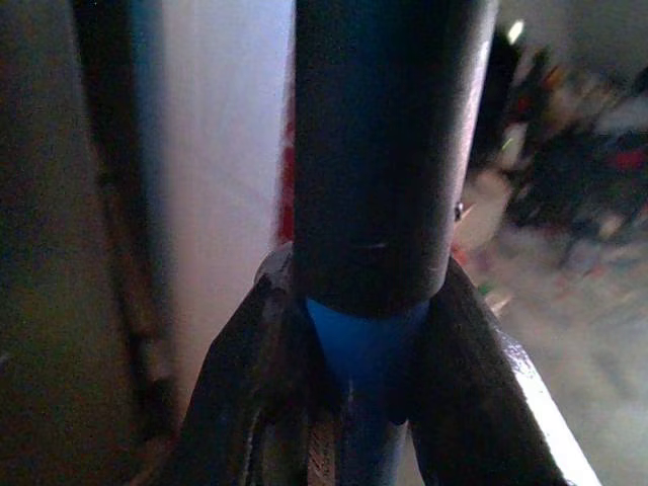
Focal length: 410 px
- more remote of the spot at (x=222, y=97) and the spot at (x=512, y=366): spot at (x=222, y=97)
- Euclidean the spot at (x=450, y=358)–the spot at (x=222, y=97) (cm): 42
- the spot at (x=245, y=111) minus the spot at (x=390, y=377) depth (cm): 33
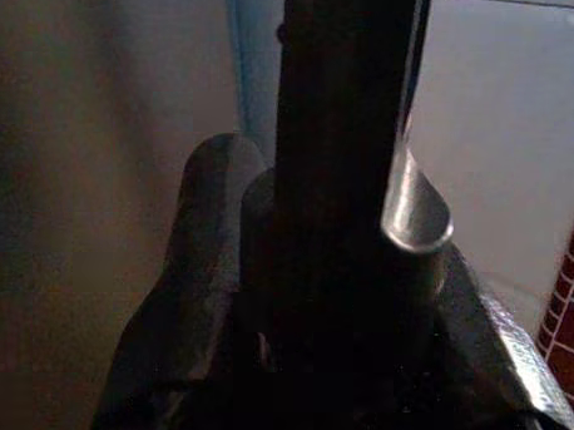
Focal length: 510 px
- more remote of the spot at (x=133, y=335) and the spot at (x=573, y=14): spot at (x=573, y=14)
- Euclidean the spot at (x=183, y=307)–the spot at (x=573, y=14) (cm): 34
